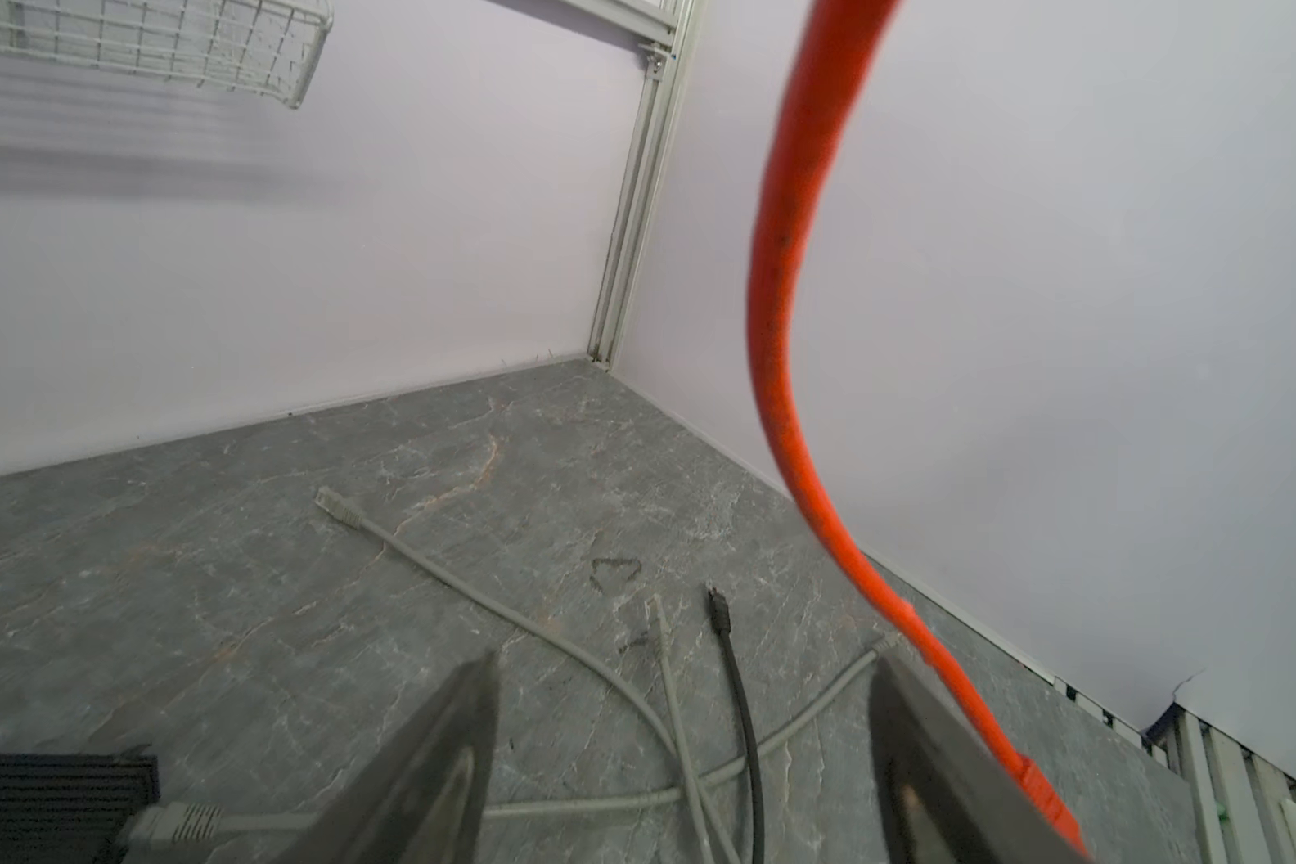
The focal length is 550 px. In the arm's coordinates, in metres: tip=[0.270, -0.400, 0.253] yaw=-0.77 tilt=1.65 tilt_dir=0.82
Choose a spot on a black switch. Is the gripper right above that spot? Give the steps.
Black switch: at (23, 796)
Going straight down, the gripper lands at: (667, 698)
Error right in the image: about -0.213 m
Error up in the image: about 0.083 m, ignoring height (the point only appears below the landing spot because of the viewpoint)
Image right, in the arm's axes = (cos(yaw), sin(yaw)) = (cos(-0.77), sin(-0.77)) = (0.718, -0.696)
Image up, in the arm's axes = (-sin(yaw), cos(yaw)) = (0.696, 0.718)
Move = error right * image right + error up * image up = -0.213 * (0.718, -0.696) + 0.083 * (0.696, 0.718) = (-0.095, 0.208) m
Target = tip + move = (0.270, -0.400) + (-0.095, 0.208) = (0.175, -0.192) m
Distance to move = sqrt((-0.095)^2 + 0.208^2) = 0.229 m
Lined up (within 0.02 m)? 0.229 >= 0.02, so no
